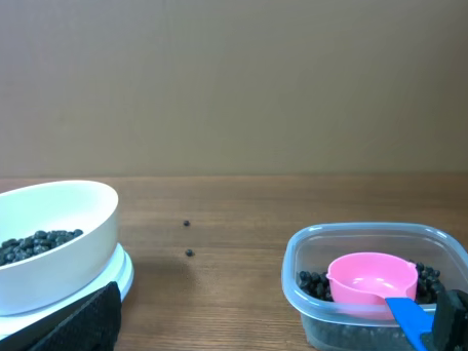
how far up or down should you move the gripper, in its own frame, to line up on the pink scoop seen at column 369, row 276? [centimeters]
The gripper's vertical error to the pink scoop seen at column 369, row 276, expressed in its own frame, is 12.8 cm down.
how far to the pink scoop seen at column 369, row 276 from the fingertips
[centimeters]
22.2 cm in a straight line.
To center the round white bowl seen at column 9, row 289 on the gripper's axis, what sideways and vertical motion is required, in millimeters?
In the gripper frame, pointing the fingers straight at the round white bowl seen at column 9, row 289 calls for a shift of 216 mm to the left and 113 mm down.
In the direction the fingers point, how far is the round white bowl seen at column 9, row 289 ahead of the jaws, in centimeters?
The round white bowl seen at column 9, row 289 is 12.7 cm ahead.
